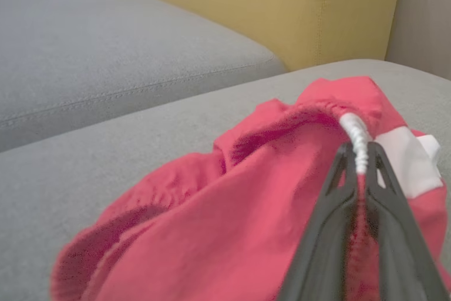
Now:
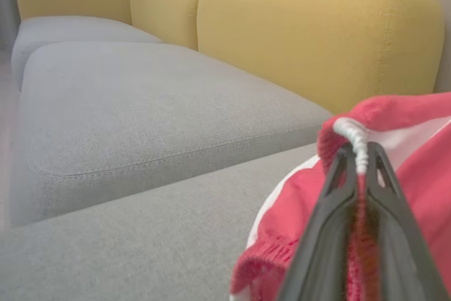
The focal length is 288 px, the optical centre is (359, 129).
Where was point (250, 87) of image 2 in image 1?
[168, 22]
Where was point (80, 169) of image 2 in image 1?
out of view
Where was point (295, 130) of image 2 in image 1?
[218, 72]
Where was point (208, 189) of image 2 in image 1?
[45, 152]
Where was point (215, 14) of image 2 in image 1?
out of view
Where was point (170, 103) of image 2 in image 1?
[51, 43]
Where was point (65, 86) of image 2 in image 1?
out of view
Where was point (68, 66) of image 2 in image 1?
out of view
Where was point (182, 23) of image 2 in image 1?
out of view
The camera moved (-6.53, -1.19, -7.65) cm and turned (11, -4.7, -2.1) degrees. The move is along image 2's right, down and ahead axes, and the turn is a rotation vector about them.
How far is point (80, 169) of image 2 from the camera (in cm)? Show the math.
In image 1: out of view, so can't triangulate
Depth by eye ≈ 36.3 cm
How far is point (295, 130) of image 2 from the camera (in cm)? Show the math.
In image 1: (218, 72)
Lens distortion: small
With the camera's turn undone = (218, 72) rotated by (-11, 4.7, 2.1) degrees = (250, 125)
Disparity in x = 250 − 295 = -45 px
Pixels from centre = 250 − 359 = -109 px
Depth = (focal length × move right − pixels from centre × move ahead) / disparity = (288 × (-6.53) − (-109) × (-7.65)) / (-45) = (-1880.64 − 833.85) / (-45) = -2714.49 / (-45) = 60.3 cm
